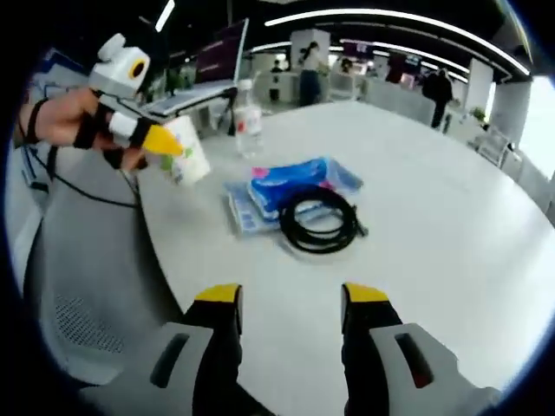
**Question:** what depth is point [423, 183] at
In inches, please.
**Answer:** 12.9 in

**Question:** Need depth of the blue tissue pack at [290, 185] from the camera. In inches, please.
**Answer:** 10.8 in

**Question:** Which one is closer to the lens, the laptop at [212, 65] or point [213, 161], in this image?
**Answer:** point [213, 161]

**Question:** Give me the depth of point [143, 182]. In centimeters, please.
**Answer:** 36.6 cm

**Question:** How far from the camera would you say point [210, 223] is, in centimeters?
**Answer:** 26.4 cm

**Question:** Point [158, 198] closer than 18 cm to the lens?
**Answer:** no

